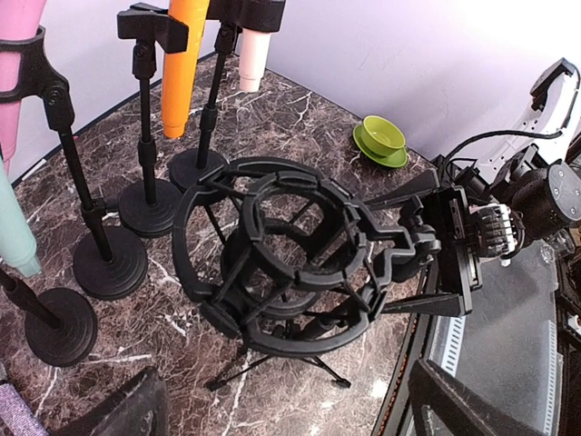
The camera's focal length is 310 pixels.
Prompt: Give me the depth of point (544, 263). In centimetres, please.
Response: 70.9

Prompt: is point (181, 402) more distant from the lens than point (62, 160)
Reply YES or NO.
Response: NO.

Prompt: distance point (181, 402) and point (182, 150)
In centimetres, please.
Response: 42.9

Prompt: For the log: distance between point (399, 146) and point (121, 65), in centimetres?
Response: 64.4

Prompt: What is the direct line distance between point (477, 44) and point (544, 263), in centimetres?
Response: 66.0

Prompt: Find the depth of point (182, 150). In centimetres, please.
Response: 55.7

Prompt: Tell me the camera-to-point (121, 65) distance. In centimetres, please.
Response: 53.9

